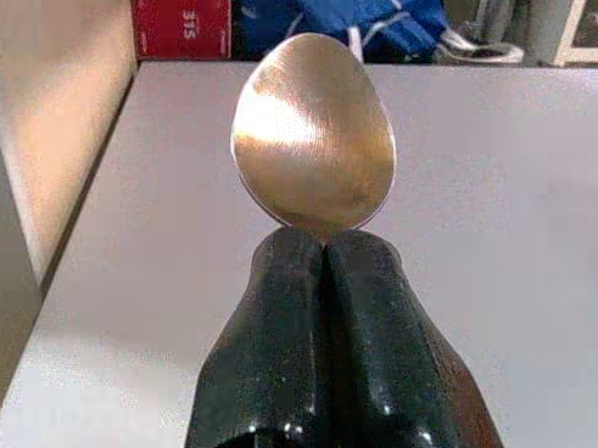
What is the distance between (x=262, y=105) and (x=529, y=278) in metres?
0.232

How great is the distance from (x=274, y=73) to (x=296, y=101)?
0.033ft

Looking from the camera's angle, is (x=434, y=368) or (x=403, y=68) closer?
(x=434, y=368)

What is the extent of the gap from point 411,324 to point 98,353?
189mm

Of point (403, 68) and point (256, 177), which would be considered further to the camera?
point (403, 68)

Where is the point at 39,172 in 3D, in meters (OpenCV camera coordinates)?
(-0.149, -0.030, 0.278)

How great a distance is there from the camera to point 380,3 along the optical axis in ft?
2.611

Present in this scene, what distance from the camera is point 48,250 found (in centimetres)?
28.7

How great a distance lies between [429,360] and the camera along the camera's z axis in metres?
0.063

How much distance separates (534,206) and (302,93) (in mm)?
304

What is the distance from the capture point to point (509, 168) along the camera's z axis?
439 millimetres

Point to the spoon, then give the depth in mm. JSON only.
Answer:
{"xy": [313, 151], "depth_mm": 127}

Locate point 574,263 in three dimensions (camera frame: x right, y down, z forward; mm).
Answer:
(171, 25, 313)

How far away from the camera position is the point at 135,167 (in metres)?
0.394

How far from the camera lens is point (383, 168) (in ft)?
0.420

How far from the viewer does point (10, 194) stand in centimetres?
23.7

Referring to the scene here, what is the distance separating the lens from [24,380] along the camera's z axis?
0.662ft

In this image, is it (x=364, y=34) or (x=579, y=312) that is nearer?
(x=579, y=312)
